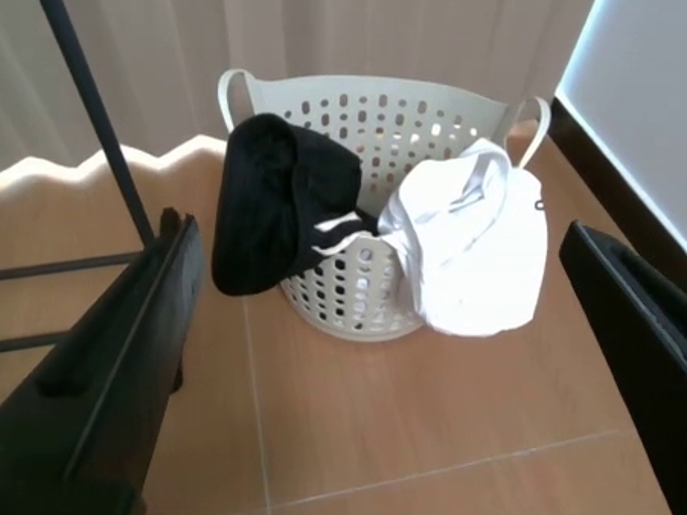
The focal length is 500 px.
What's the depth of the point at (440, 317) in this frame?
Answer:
22.5in
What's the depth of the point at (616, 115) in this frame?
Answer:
42.1in
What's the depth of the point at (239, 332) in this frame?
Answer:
35.0in
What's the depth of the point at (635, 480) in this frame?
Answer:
29.5in
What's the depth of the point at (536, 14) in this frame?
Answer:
42.0in
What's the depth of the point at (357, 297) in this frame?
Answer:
29.0in
